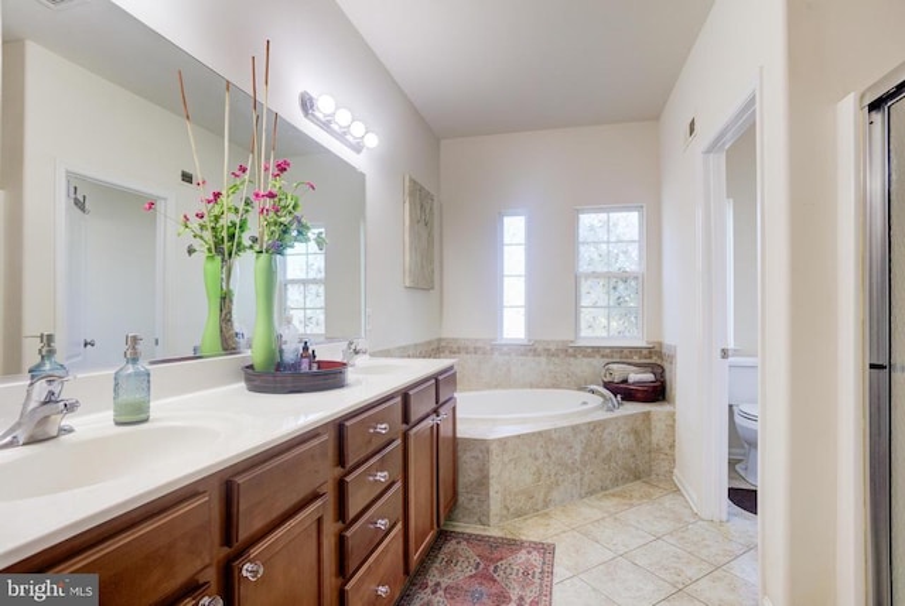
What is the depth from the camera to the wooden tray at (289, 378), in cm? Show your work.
Opposite edges: (244, 380), (347, 374)
Physical span parallel to the image plane ≈ 32.4 cm
Apparent span = √((347 - 244)² + (380 - 374)²) = 103 px
Focal length ≈ 450 px
Distance from the camera = focal length · physical span / apparent span = 450 · 32.4 / 103 = 141.6 cm
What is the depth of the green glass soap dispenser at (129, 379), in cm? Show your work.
Opposite edges: (132, 333), (131, 425)
Physical span parallel to the image plane ≈ 21.0 cm
Apparent span = √((132 - 131)² + (425 - 333)²) = 92 px
Distance from the camera = focal length · physical span / apparent span = 450 · 21.0 / 92 = 102.7 cm
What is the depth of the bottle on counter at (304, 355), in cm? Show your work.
Opposite edges: (306, 339), (304, 371)
Physical span parallel to the image plane ≈ 11.8 cm
Apparent span = √((306 - 304)² + (371 - 339)²) = 32 px
Distance from the camera = focal length · physical span / apparent span = 450 · 11.8 / 32 = 165.9 cm
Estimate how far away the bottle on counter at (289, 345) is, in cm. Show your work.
Opposite edges: (288, 313), (289, 370)
Physical span parallel to the image plane ≈ 20.5 cm
Apparent span = √((289 - 288)² + (370 - 313)²) = 57 px
Distance from the camera = focal length · physical span / apparent span = 450 · 20.5 / 57 = 161.8 cm
